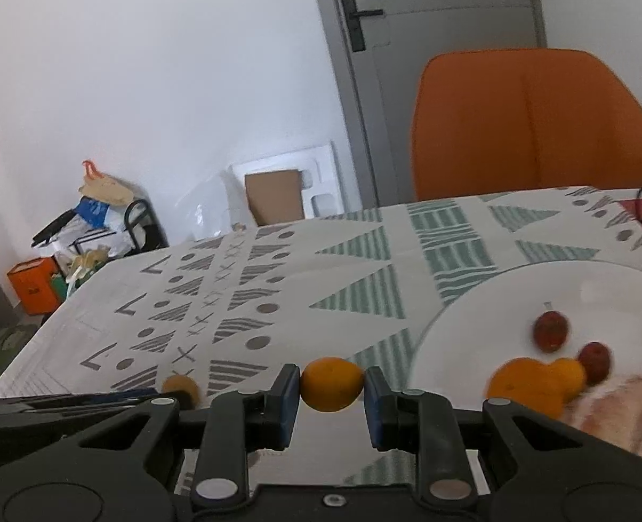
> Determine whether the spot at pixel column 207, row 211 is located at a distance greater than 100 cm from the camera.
Yes
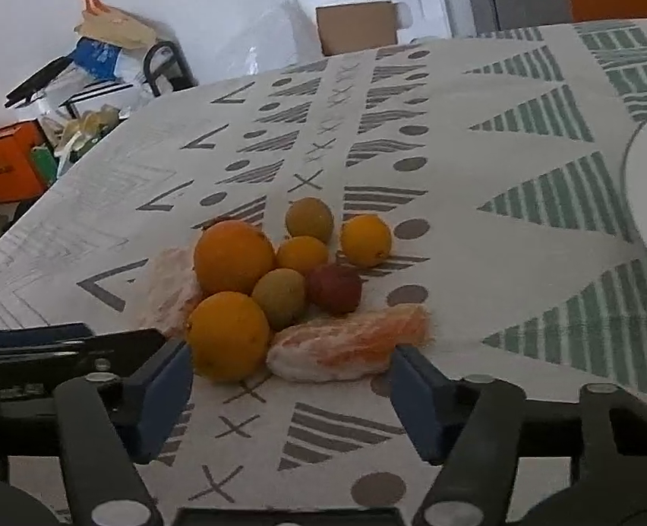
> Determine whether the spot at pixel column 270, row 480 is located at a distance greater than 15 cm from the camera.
Yes
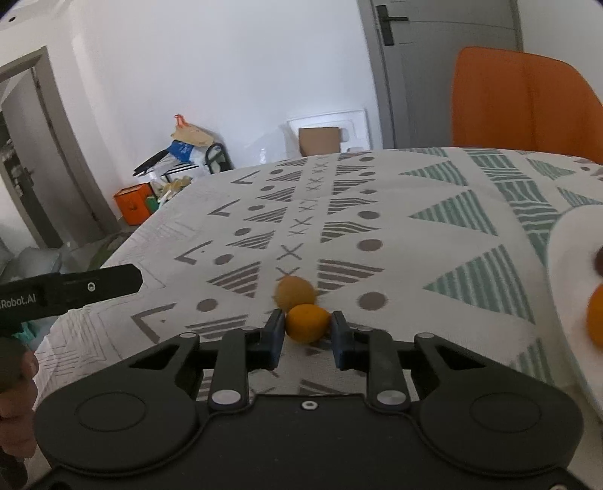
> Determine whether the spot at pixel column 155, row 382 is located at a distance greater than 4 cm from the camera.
Yes
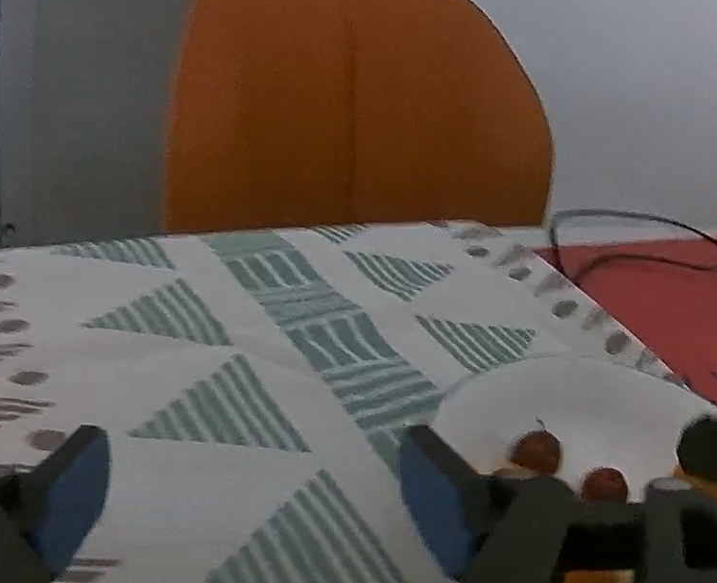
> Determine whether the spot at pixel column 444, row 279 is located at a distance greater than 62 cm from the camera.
No
